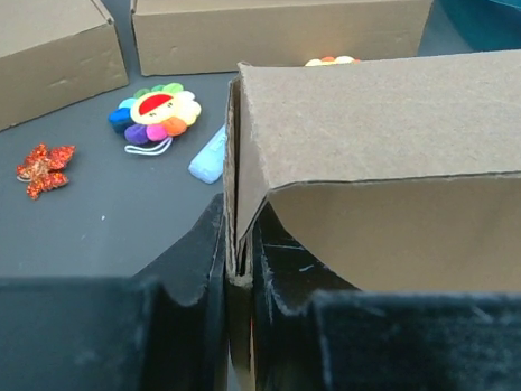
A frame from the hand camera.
<question>Moving right, would the pale blue chalk at [207, 159] be retreating from the gripper? Write 1 for yes and 0 for no.</question>
<answer>0</answer>
<question>Taking the small orange sparkly star at [45, 167] as the fixed target, in which direction, right or left, must the pale blue chalk at [207, 159] travel within the frame?</question>
<answer>left</answer>
<question>Which way must the rainbow flower toy at [156, 112] move to reach the small orange sparkly star at [45, 167], left or right?</question>
<answer>left</answer>
